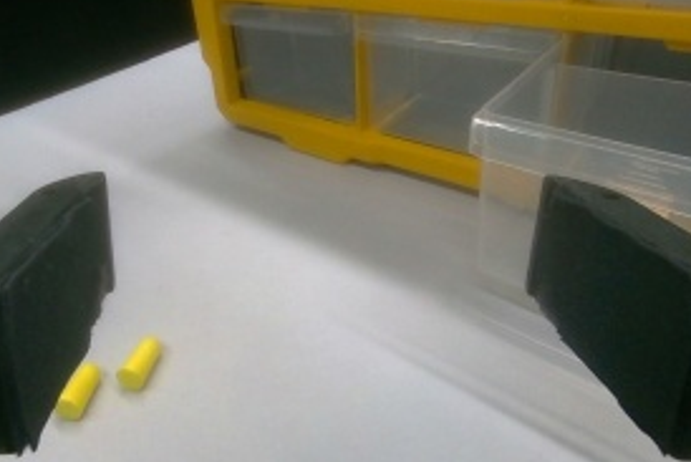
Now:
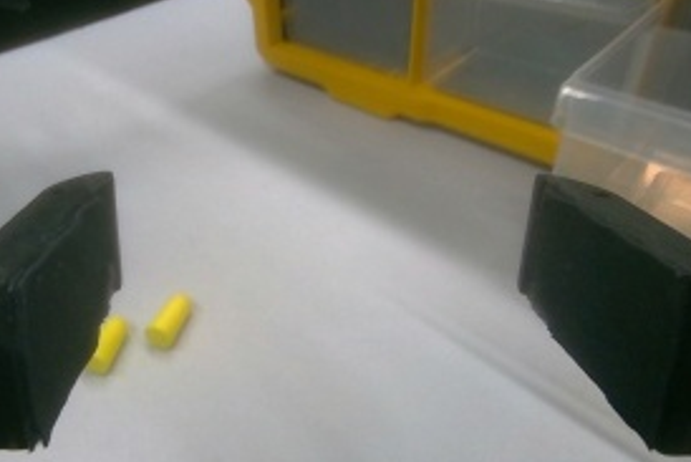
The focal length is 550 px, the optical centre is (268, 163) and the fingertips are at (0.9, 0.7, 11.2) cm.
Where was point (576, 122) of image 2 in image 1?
[494, 150]
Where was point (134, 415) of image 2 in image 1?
[108, 454]
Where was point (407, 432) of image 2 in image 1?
[377, 454]
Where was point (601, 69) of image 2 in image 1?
[511, 102]
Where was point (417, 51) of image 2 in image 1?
[362, 100]
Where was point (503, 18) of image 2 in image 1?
[435, 66]
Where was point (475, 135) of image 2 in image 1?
[422, 172]
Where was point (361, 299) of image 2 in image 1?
[326, 331]
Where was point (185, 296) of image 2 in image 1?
[155, 339]
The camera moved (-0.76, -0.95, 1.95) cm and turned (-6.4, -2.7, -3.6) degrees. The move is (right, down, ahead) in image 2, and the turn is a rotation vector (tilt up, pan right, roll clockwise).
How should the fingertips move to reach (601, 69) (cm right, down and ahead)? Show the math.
In image 1: (511, 102)
Lens distortion: small
Corrected for the turn = (511, 102) rotated by (6.4, 2.7, 3.6) degrees = (553, 54)
Disparity in x = 553 − 601 = -48 px
Pixels from centre = 553 − 268 = 285 px
Depth = (focal length × move right − pixels from centre × move ahead) ÷ disparity = (550 × (-0.76) − 285 × 1.95) ÷ (-48) = (-418 − 555.75) ÷ (-48) = -973.75 ÷ (-48) = 20.3 cm
Right of the camera = (x − centre x) × depth ÷ focal length = (601 − 268) × 20.3 ÷ 550 = 12.3 cm
Down from the camera = (y − centre y) × depth ÷ focal length = (69 − 163) × 20.3 ÷ 550 = -3.5 cm
Offset = (right, down, depth) − fingertips = (12.3, -3.5, 20.3) − (0.9, 0.7, 11.2) = (11.4, -4.2, 9.1) cm
Would closing now pinch that exact spot? no
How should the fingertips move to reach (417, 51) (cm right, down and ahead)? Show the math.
In image 1: (362, 100)
Lens distortion: small
Corrected for the turn = (362, 100) rotated by (6.4, 2.7, 3.6) degrees = (397, 43)
Disparity in x = 397 − 417 = -20 px
Pixels from centre = 397 − 268 = 129 px
Depth = (focal length × move right − pixels from centre × move ahead) ÷ disparity = (550 × (-0.76) − 129 × 1.95) ÷ (-20) = (-418 − 251.55) ÷ (-20) = -669.55 ÷ (-20) = 33.5 cm
Right of the camera = (x − centre x) × depth ÷ focal length = (417 − 268) × 33.5 ÷ 550 = 9.1 cm
Down from the camera = (y − centre y) × depth ÷ focal length = (51 − 163) × 33.5 ÷ 550 = -6.8 cm
Offset = (right, down, depth) − fingertips = (9.1, -6.8, 33.5) − (0.9, 0.7, 11.2) = (8.2, -7.5, 22.3) cm
Would closing now pinch that exact spot? no
